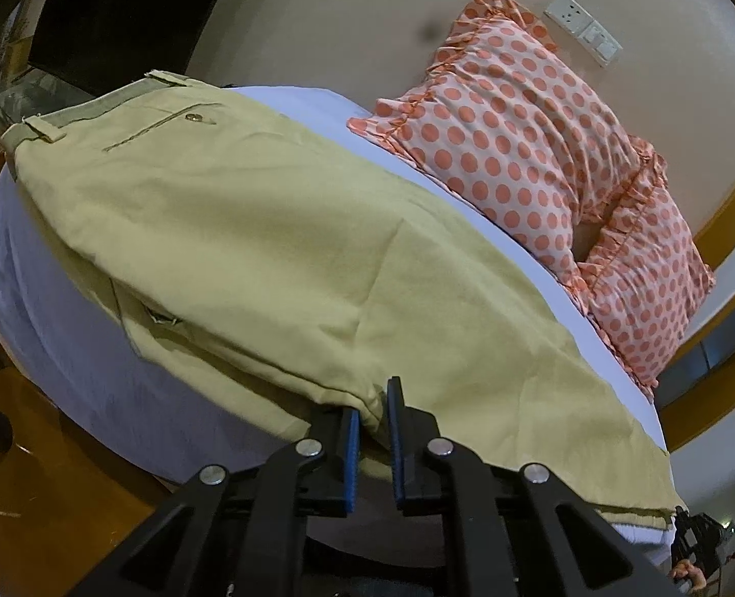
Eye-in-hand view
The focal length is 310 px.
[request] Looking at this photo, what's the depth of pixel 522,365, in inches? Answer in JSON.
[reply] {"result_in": 7.7}
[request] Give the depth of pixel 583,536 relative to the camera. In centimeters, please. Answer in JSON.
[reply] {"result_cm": 4.1}
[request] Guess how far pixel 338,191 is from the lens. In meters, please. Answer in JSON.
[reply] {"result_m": 0.177}
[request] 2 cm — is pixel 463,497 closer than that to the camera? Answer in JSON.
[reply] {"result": false}
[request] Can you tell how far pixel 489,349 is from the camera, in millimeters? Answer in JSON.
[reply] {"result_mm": 179}
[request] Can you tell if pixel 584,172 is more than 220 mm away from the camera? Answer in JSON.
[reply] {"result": true}
